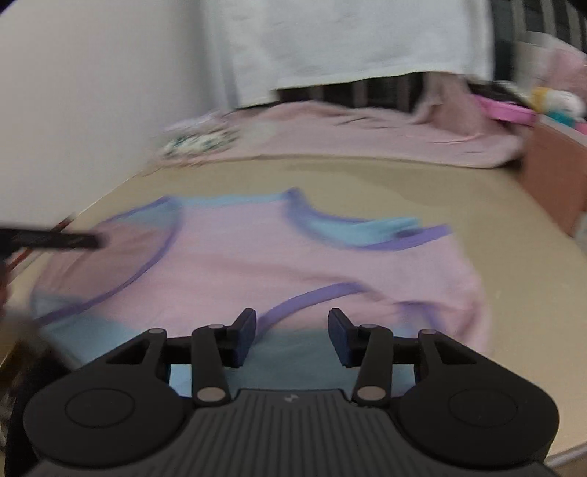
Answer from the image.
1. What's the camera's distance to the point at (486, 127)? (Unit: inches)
The point at (486, 127) sits about 19.3 inches away.
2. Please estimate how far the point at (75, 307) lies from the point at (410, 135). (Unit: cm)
Just about 74.8 centimetres.
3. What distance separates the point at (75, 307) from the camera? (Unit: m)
I'd estimate 0.237 metres.
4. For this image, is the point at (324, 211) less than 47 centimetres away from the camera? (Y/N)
Y
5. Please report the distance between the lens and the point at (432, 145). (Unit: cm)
Maybe 54.7 centimetres.
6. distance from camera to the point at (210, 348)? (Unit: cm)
The point at (210, 348) sits about 8.0 centimetres away.
